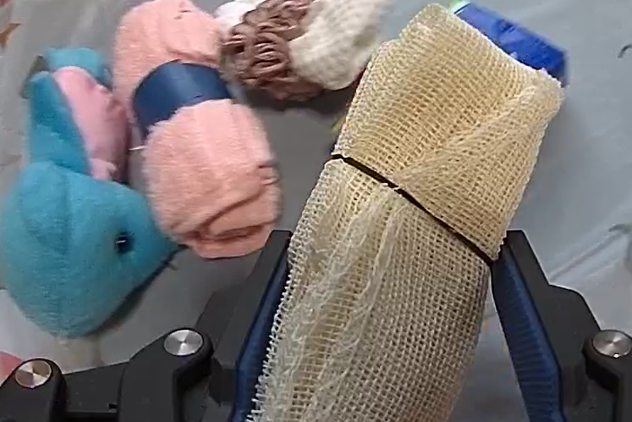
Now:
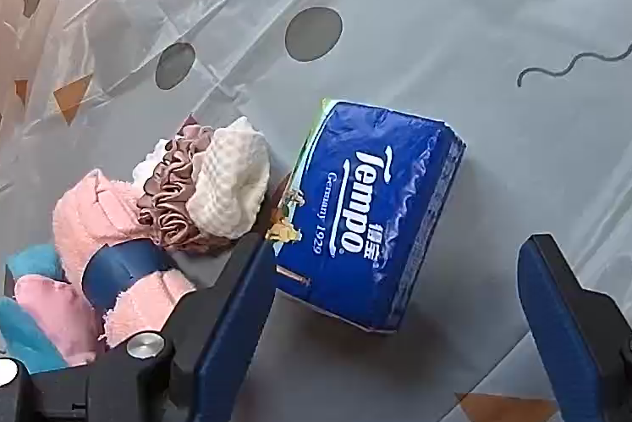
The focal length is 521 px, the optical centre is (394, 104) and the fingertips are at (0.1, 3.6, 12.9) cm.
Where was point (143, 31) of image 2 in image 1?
out of view
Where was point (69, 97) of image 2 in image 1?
out of view
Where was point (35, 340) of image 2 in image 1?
[65, 127]
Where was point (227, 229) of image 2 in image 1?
[329, 75]
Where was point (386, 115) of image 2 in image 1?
[512, 30]
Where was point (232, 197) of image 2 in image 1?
[351, 45]
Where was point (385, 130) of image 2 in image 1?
[509, 42]
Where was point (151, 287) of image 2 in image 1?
[218, 110]
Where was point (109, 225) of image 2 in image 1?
[186, 44]
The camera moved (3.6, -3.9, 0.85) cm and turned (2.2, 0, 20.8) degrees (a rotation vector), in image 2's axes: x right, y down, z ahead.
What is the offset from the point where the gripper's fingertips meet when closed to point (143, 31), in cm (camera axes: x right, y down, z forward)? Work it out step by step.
In image 1: out of view, so can't triangulate
Depth by eye ≈ 30.1 cm
Right of the camera ≈ -16.0 cm
Down from the camera ≈ -4.6 cm
From the fingertips = (right, down, depth) - fingertips = (-16.0, -4.6, 30.1) - (0.1, 3.6, 12.9) = (-16.1, -8.2, 17.2) cm
Would the fingertips close on that exact spot? no
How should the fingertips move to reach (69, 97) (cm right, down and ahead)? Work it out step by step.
In image 1: out of view, so can't triangulate
Depth by eye ≈ 28.6 cm
Right of the camera ≈ -20.8 cm
Down from the camera ≈ -0.4 cm
From the fingertips = (right, down, depth) - fingertips = (-20.8, -0.4, 28.6) - (0.1, 3.6, 12.9) = (-20.9, -4.0, 15.7) cm
Would the fingertips close on that exact spot? no
